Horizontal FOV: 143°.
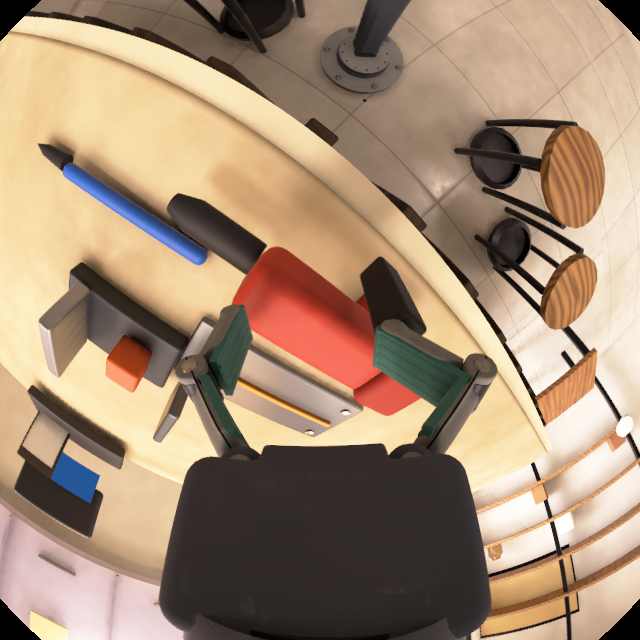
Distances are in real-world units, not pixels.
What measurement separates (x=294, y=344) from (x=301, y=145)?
172 mm

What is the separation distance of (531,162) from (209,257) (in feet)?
2.934

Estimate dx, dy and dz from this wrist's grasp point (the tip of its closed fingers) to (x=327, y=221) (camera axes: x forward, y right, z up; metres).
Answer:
(0.088, 0.004, 0.093)

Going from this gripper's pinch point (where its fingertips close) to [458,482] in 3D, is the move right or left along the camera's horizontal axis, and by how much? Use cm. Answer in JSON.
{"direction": "right", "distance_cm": 2.7}

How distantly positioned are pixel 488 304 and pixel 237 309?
1.774 m

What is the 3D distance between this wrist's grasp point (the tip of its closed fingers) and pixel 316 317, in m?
0.020

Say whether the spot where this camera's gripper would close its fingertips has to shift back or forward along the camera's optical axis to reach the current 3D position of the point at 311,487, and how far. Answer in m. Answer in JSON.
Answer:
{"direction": "back", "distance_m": 0.090}

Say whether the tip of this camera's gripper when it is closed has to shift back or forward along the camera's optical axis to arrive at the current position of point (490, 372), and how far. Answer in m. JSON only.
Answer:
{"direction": "back", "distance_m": 0.054}

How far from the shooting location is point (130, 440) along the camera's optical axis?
22.99 inches

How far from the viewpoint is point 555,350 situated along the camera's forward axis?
1738 mm

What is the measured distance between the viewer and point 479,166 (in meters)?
0.857

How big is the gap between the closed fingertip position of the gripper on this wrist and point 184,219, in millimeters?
121

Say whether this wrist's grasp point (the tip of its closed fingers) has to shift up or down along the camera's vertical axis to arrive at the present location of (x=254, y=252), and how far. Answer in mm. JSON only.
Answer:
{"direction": "up", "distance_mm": 48}

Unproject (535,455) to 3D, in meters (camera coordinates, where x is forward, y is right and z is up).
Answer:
(0.745, 0.972, -0.611)

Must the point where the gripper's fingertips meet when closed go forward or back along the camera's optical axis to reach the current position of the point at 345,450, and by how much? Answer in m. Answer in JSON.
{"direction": "back", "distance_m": 0.078}

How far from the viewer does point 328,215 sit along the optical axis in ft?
0.726

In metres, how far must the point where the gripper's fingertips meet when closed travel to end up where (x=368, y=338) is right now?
0.048

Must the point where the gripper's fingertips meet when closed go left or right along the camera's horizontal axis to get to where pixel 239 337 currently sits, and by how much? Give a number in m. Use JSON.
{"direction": "left", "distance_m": 0.044}

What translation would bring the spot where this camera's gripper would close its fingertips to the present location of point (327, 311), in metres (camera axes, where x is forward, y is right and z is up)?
(0.022, 0.001, 0.007)

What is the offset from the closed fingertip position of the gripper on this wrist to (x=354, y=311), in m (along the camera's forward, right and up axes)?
(0.045, 0.021, 0.007)
